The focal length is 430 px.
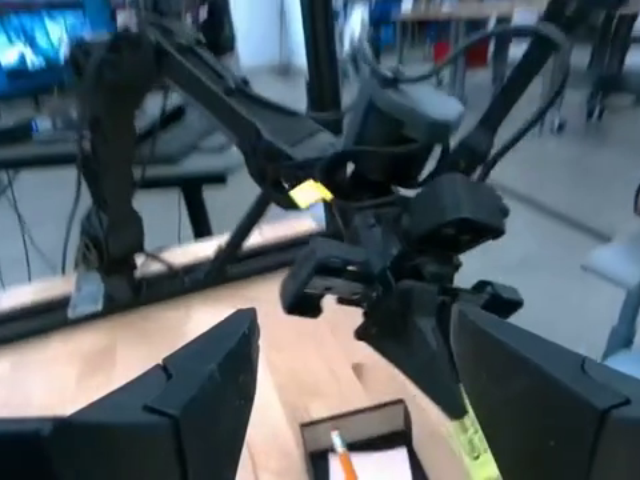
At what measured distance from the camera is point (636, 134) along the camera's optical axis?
11.670 feet

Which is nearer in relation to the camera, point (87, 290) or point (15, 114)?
point (87, 290)

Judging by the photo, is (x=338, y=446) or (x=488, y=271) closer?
(x=338, y=446)

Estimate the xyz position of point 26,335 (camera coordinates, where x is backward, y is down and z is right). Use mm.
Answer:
(-624, 141, -436)

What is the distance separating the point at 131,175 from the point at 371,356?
38.8 cm

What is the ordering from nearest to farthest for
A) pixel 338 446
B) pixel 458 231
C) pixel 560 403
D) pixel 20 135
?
pixel 560 403, pixel 458 231, pixel 338 446, pixel 20 135

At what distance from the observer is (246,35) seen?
508.6cm

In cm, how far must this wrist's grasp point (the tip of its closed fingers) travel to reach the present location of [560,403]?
5.3

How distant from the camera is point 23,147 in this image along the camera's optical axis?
109.2 cm

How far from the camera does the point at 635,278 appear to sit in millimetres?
709

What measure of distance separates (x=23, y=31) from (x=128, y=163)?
2.935 feet

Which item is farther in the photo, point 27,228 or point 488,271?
point 27,228

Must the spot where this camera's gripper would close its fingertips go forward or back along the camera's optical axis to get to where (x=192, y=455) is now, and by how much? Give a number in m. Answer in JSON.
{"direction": "back", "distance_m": 0.046}

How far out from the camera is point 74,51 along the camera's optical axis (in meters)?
0.431

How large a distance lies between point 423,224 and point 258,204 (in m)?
0.419

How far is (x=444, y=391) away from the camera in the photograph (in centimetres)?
24.1

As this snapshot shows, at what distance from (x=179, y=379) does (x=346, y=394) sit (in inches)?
17.66

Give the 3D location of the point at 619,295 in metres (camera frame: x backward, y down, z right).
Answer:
(-1.852, 0.238, 1.282)

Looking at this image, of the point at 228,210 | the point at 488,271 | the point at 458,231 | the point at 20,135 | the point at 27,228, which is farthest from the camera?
the point at 27,228

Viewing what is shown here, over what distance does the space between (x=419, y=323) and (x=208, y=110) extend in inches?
10.50

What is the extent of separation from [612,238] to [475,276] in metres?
0.825

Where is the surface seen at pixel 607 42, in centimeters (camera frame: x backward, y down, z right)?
(-349.0, -159.3, 231.0)

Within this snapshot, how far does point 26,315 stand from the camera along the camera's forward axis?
0.654 metres

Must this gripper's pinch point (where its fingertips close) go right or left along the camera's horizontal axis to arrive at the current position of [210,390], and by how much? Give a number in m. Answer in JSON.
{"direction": "left", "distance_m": 0.026}

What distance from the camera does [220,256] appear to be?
0.688 meters

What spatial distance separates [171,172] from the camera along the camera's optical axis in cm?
103.8

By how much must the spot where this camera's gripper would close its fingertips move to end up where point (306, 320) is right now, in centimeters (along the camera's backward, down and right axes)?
(-49.6, 9.3, -2.8)
